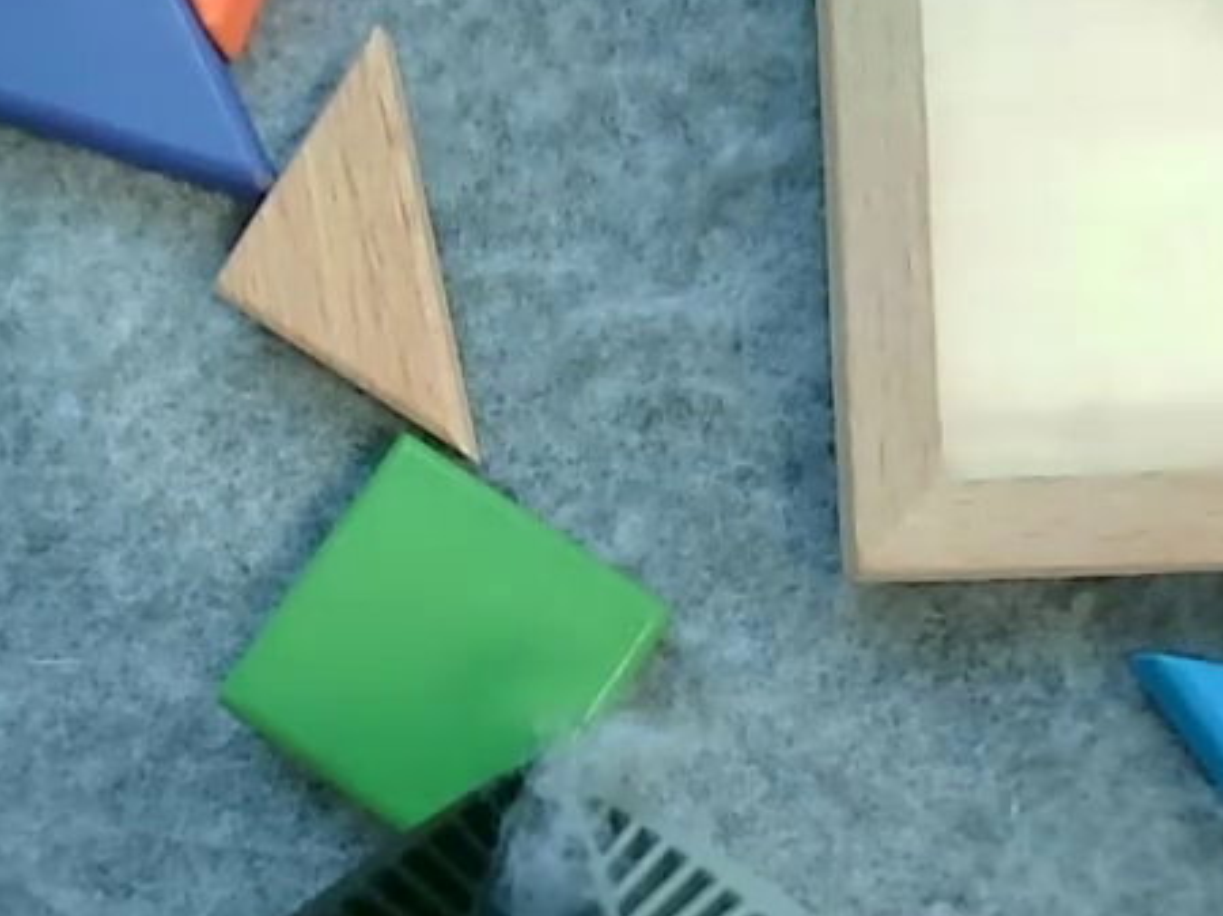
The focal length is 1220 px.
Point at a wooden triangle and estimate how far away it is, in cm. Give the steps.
Position in the image: (360, 251)
Opposite edges: (218, 288), (433, 243)
Apparent span = sqrt((433 - 218)^2 + (288 - 243)^2) = 220 px
Real span: about 2.4 cm
Depth = focal length * real span / apparent span = 1220 * 2.4 / 220 = 13.3 cm
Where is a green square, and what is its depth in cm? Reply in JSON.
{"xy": [441, 659], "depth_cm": 12.9}
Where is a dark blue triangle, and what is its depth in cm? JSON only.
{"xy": [85, 58], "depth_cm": 13.7}
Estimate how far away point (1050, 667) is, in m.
0.134
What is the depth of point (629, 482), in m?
0.139
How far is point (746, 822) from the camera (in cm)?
13.5
